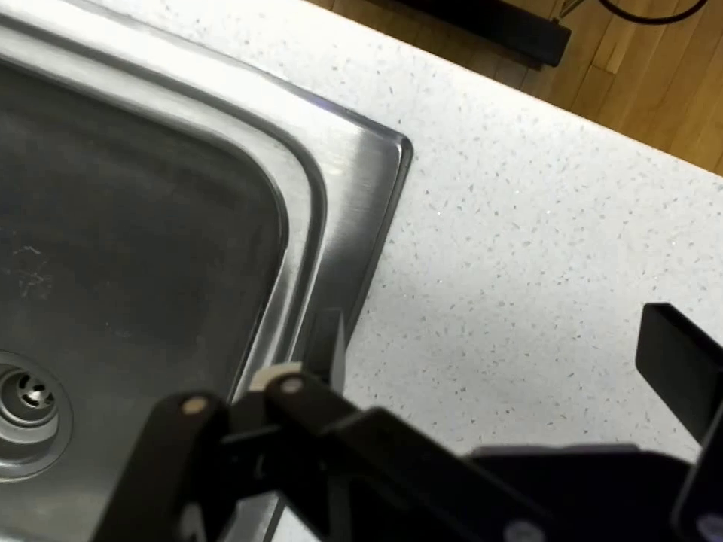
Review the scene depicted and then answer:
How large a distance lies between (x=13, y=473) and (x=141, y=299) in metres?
0.201

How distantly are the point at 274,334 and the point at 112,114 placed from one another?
0.715ft

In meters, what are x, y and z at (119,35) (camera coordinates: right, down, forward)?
(-0.118, -0.115, 0.273)

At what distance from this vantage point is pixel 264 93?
0.915 ft

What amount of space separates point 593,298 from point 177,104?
0.822 ft

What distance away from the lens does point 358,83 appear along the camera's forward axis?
0.924ft

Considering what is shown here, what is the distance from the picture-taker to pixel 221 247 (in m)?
0.428

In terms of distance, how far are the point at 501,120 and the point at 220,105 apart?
0.146m

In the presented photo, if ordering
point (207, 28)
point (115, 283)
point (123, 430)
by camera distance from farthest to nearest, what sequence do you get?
point (123, 430) → point (115, 283) → point (207, 28)

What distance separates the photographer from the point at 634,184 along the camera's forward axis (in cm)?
29.5

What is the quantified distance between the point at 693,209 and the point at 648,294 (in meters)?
0.053

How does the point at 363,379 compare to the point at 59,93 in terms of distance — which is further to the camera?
the point at 59,93

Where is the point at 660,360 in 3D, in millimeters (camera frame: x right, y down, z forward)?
(81, 24, 146)

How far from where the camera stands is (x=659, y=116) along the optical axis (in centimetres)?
112.9

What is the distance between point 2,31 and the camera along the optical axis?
0.911ft

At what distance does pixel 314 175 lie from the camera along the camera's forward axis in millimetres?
292

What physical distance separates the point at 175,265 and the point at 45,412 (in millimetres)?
202

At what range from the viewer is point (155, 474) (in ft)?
0.292

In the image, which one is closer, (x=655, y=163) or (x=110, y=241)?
(x=655, y=163)

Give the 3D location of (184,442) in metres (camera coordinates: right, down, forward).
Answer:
(-0.030, 0.029, 0.097)

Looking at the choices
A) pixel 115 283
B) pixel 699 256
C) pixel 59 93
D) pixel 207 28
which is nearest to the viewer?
pixel 207 28

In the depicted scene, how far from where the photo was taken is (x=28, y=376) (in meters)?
0.510

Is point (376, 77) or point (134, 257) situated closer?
point (376, 77)
